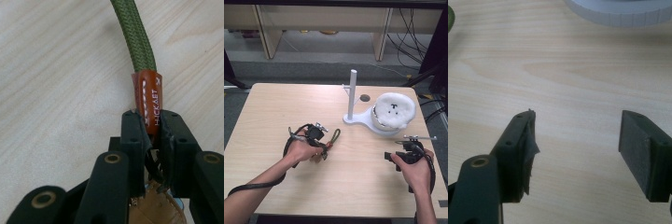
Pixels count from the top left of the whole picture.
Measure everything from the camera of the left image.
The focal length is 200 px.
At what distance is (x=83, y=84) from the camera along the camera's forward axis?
5.21 inches

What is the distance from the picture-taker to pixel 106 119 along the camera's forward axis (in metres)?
0.127

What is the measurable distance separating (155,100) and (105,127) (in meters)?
0.048

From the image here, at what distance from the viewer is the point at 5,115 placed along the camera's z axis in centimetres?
12.8

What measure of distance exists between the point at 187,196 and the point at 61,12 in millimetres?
139

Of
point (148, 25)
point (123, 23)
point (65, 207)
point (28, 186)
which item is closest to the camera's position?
point (65, 207)

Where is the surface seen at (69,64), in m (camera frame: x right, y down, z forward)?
(-0.027, -0.031, 0.136)

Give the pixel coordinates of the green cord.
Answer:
(133, 32)

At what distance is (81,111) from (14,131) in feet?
0.133

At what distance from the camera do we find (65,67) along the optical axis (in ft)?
0.443

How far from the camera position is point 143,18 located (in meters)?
0.144

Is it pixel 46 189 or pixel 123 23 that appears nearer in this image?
pixel 46 189

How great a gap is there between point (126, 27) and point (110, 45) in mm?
50

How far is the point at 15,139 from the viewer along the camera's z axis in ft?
0.409

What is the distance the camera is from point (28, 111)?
129mm

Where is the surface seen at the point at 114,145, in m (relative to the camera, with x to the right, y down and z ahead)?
(0.001, 0.014, 0.084)

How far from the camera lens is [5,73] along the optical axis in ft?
0.442

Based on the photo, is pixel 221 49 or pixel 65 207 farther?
pixel 221 49
